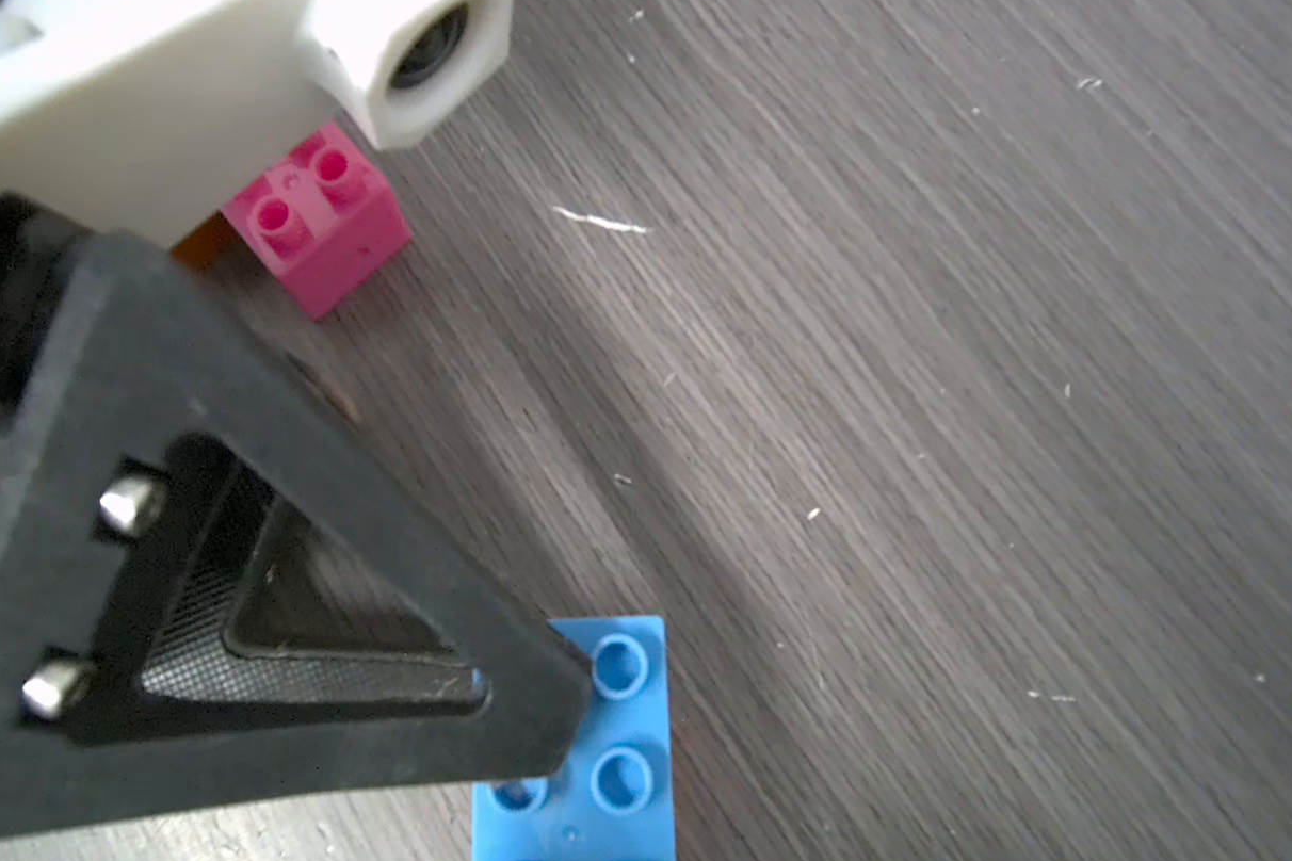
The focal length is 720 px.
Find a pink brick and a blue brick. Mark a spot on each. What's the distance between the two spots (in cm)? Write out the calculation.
Pink brick: at (313, 216), depth ≈ 15.6 cm
Blue brick: at (569, 833), depth ≈ 10.7 cm
Offset in the image plane ≈ 12.0 cm
Depth offset = 15.6 − 10.7 = 4.9 cm
Straight-line distance = √(offset in the image plane² + depth offset²) = √(12.0² + 4.9²) = 13.0 cm
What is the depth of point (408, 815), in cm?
14.8
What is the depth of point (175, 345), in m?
0.078
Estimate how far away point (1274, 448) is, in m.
0.153
